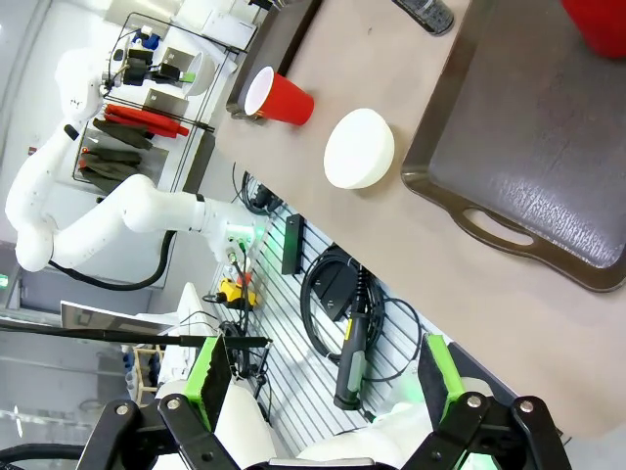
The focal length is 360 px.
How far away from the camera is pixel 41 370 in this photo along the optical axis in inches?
111.68

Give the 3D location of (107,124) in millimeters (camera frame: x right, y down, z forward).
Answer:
(-2285, -1279, 3233)

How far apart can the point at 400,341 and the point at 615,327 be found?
39.1 cm

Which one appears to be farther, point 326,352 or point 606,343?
point 326,352

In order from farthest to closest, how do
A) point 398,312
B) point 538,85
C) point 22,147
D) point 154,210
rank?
1. point 22,147
2. point 154,210
3. point 398,312
4. point 538,85

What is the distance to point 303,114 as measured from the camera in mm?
644

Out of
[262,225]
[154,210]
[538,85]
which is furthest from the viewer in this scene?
[262,225]

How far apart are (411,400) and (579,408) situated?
1.063 ft

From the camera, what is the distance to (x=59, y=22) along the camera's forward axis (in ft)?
8.55

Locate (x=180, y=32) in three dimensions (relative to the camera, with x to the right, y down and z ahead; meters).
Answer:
(-1.595, -2.434, 3.404)

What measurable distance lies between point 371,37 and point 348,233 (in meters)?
0.35

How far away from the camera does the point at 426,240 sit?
40.4cm

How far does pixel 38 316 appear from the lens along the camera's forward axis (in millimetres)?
3260

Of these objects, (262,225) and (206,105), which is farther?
(206,105)

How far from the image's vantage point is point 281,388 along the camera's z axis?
0.82 meters

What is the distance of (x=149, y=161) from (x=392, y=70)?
385.0 centimetres

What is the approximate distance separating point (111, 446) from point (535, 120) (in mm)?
409

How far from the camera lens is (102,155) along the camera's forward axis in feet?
11.02

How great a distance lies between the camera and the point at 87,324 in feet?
2.93

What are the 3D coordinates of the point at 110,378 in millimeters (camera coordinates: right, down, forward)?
(-2306, 1499, 3274)

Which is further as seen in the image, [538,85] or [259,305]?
[259,305]

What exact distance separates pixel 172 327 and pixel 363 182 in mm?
872

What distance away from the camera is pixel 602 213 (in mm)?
245
